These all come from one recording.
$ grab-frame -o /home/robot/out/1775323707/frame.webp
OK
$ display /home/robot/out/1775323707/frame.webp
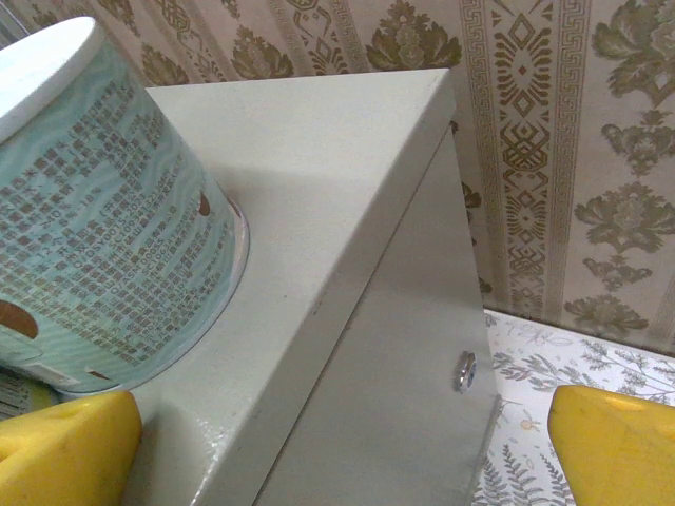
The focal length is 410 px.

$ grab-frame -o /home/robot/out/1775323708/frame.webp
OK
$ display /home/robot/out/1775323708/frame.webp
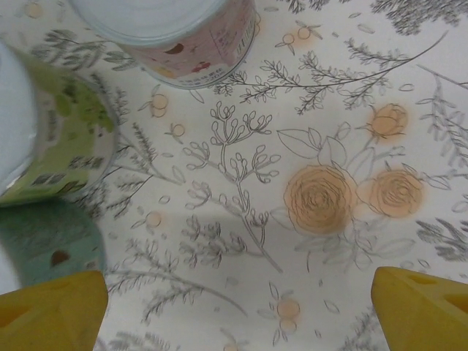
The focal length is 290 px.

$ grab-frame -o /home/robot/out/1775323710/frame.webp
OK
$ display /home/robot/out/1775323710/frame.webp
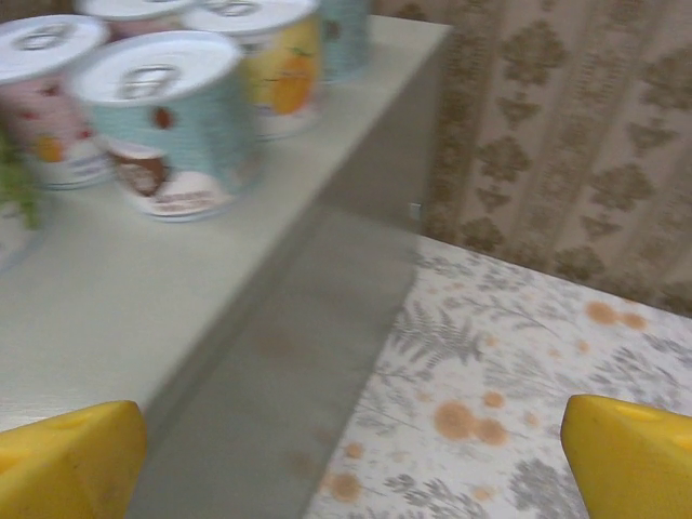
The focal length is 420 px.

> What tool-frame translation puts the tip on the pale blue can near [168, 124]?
My fingers reach the pale blue can near [168, 124] once I move 2.9 inches to the left, 1.9 inches up and 4.3 inches forward.
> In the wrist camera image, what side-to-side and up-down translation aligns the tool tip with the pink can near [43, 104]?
Before approaching the pink can near [43, 104], the arm must first move 5.6 inches to the left and 2.2 inches up.
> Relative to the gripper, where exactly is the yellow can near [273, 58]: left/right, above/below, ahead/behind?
Expressed in the hand's own frame, the displacement to the yellow can near [273, 58] is 1.6 inches to the left, 2.9 inches up and 6.9 inches forward.
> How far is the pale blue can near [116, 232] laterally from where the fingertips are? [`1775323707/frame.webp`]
Centering the tool tip on the pale blue can near [116, 232] calls for a sideways translation of 1.9 inches to the left.
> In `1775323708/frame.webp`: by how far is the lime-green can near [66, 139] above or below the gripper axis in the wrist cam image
In the eye-in-hand camera, the up/down gap between the gripper's aim and the lime-green can near [66, 139] is 1.3 inches up.
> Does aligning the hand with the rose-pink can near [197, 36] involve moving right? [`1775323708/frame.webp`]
no
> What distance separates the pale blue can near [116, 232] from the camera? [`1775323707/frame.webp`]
Along the camera's viewing axis, the pale blue can near [116, 232] is 3.3 inches out.
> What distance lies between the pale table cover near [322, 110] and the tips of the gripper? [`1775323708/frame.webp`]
The pale table cover near [322, 110] lies roughly 4.2 inches from the fingertips.
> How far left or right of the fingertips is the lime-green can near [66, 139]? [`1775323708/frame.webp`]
In the left-right direction, the lime-green can near [66, 139] is displaced from the claw by 3.0 inches to the left.
